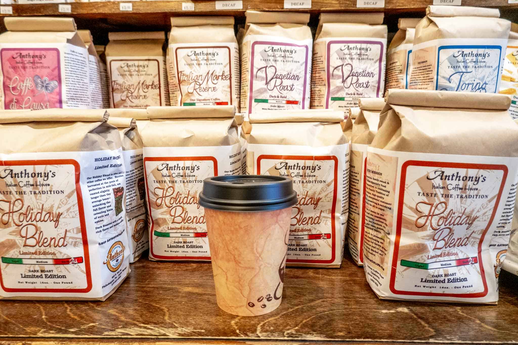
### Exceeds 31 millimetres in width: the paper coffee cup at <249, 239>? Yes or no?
yes

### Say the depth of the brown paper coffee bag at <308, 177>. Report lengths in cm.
about 41.0 centimetres

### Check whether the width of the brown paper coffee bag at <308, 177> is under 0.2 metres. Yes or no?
yes

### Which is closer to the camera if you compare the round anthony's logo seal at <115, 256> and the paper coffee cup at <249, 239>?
the paper coffee cup

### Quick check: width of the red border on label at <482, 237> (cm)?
about 9.0 centimetres

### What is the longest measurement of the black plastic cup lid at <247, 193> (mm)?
about 87 millimetres

